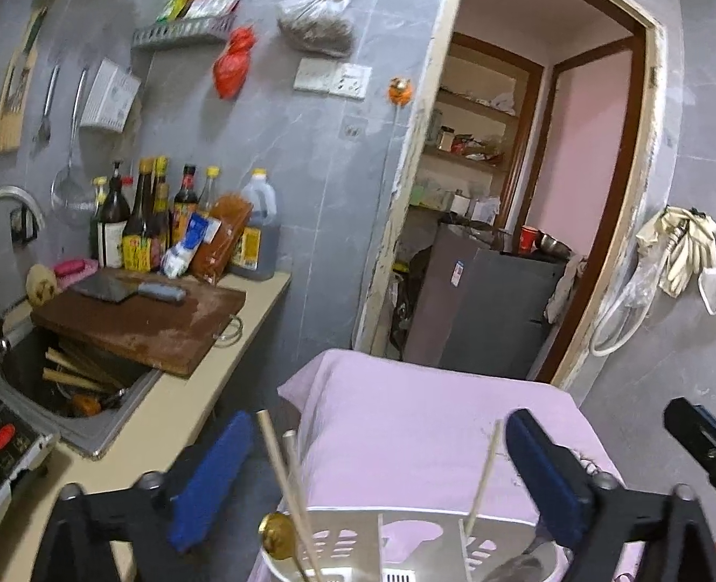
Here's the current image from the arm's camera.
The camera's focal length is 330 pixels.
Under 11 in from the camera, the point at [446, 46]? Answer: no
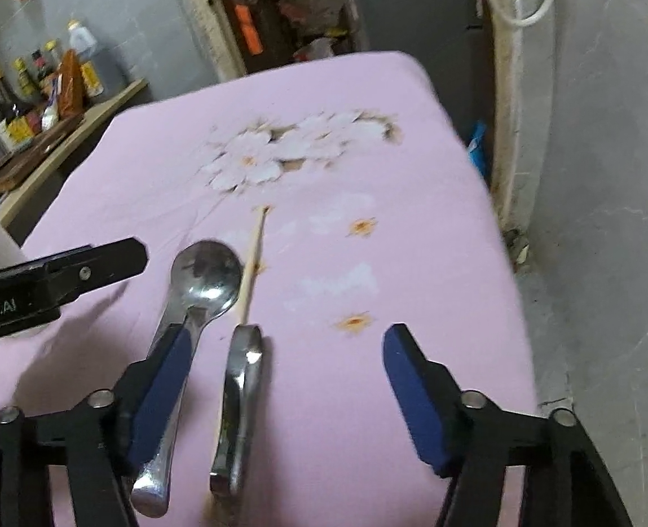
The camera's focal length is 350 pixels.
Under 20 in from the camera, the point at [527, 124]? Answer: no
